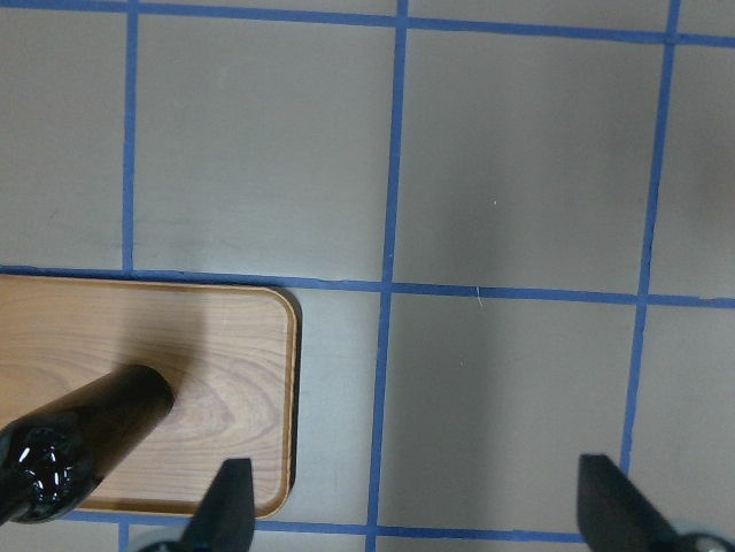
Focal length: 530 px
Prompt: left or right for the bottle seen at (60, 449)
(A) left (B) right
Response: (A) left

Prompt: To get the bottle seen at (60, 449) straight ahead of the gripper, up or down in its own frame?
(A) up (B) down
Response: (B) down

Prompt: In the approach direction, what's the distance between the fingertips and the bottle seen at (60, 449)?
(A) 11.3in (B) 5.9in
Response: (B) 5.9in

